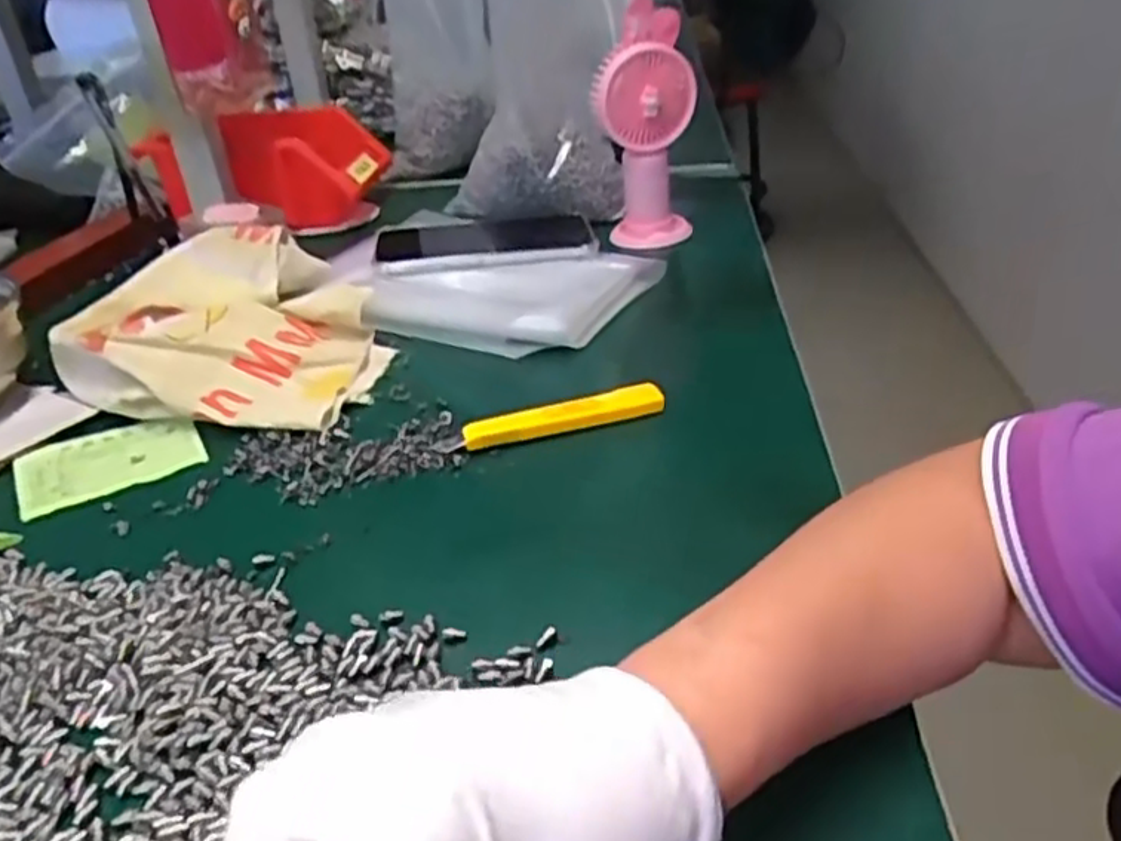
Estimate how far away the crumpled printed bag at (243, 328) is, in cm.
58.0
